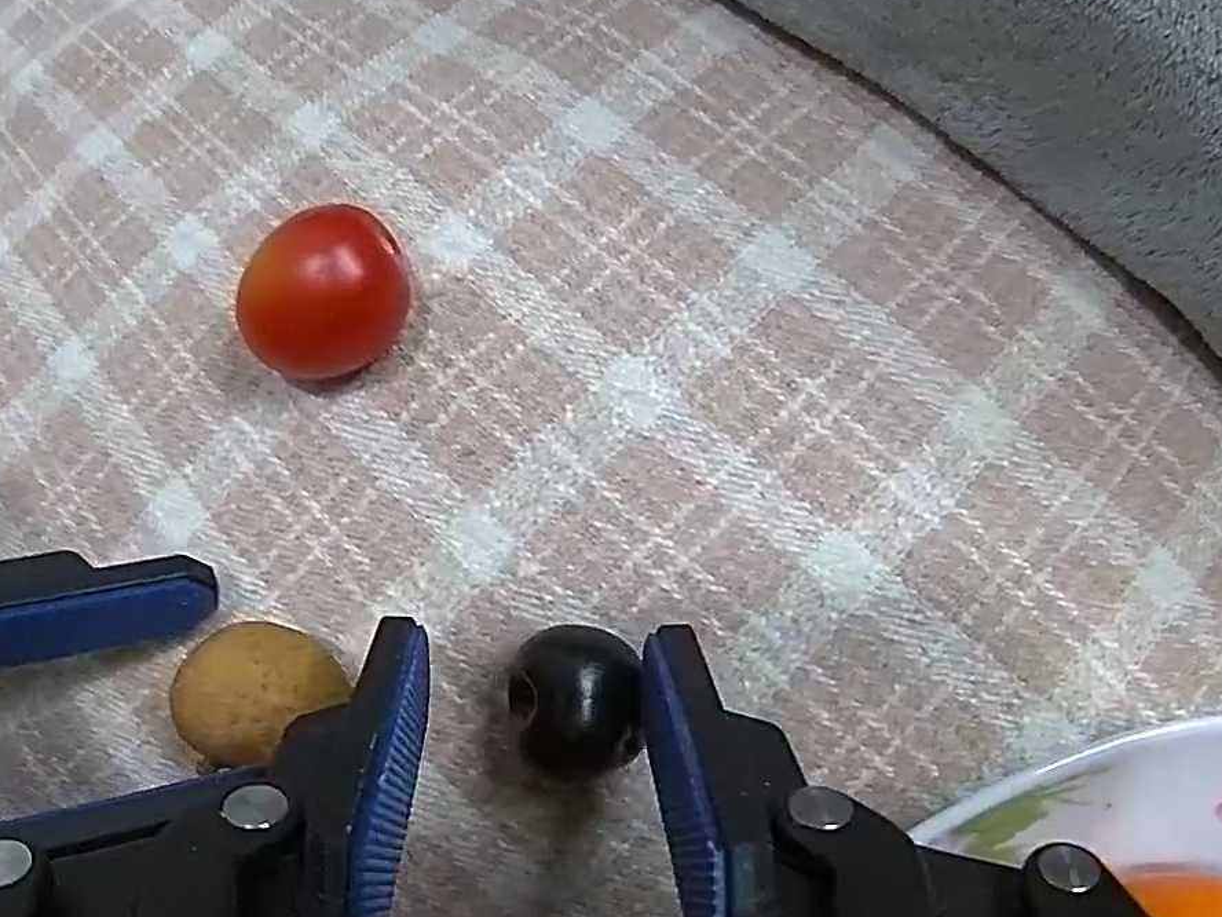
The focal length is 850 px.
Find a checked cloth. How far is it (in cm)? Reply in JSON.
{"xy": [657, 226], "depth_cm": 16.0}
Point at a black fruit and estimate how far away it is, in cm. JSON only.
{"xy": [577, 701], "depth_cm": 11.8}
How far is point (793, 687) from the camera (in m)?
0.132
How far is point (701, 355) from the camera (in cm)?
15.1
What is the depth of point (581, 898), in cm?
12.7
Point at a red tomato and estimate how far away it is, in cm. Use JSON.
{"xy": [322, 291], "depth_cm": 14.1}
